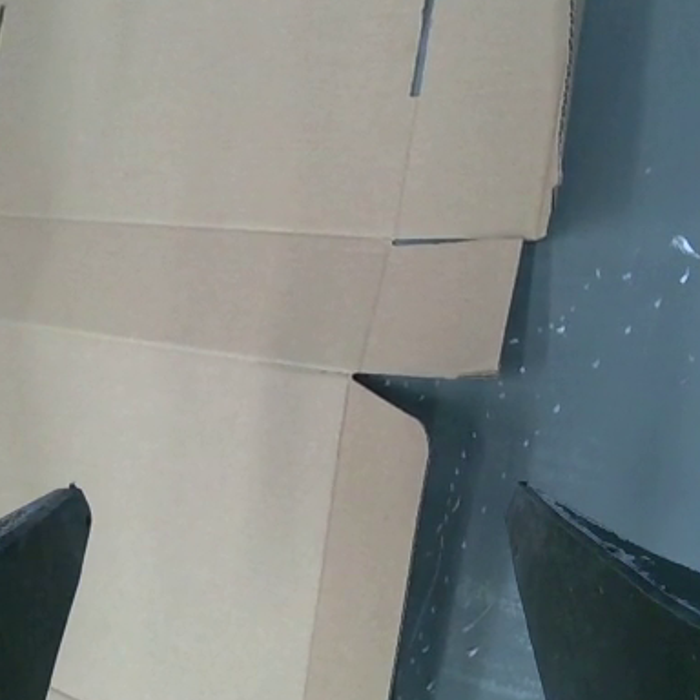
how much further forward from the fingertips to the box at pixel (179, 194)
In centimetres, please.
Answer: 22.8 centimetres
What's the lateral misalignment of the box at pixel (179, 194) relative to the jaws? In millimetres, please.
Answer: Left 63 millimetres
